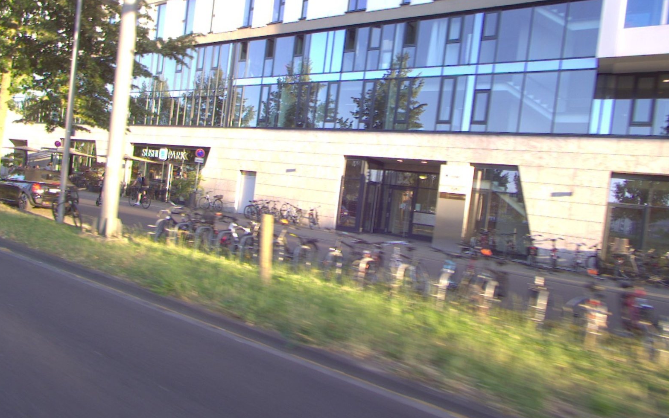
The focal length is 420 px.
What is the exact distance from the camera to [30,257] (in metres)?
7.31

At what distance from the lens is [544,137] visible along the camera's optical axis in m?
16.5

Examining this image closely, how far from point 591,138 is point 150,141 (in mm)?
25604

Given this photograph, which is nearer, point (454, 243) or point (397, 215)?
point (454, 243)

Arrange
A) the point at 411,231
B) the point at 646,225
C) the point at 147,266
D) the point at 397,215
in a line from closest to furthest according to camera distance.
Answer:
the point at 147,266 → the point at 646,225 → the point at 411,231 → the point at 397,215

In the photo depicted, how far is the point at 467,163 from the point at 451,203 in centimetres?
189

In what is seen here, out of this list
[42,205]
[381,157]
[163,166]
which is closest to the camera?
[42,205]

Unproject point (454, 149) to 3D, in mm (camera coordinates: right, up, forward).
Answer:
(5148, 2455, 18162)

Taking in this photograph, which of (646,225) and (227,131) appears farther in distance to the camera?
(227,131)

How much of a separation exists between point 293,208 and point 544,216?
11.8 meters

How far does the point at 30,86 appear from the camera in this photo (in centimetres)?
1262

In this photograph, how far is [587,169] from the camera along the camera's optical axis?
15.7 m

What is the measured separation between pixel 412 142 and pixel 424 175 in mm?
2775

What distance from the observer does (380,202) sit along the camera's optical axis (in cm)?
2233

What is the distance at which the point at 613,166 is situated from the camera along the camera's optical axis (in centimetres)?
1530

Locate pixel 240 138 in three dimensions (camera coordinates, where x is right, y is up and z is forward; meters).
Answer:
(-5.47, 3.94, 24.42)

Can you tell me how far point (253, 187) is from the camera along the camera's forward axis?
24.1 metres

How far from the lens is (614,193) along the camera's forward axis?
1568 centimetres

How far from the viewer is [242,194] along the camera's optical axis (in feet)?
80.4

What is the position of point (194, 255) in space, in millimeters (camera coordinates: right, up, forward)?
(-3020, -956, 8976)

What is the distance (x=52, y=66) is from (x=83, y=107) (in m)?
1.51

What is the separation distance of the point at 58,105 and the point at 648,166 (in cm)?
1904
